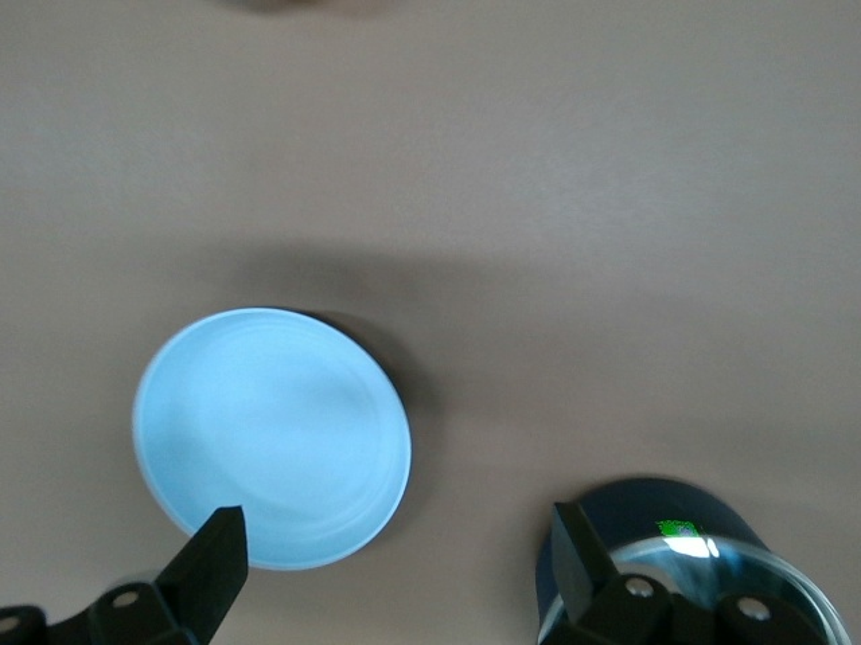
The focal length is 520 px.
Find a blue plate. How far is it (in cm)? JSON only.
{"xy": [267, 413], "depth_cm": 37.7}
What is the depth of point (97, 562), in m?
0.421
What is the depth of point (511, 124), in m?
0.324
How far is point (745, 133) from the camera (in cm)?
30.8
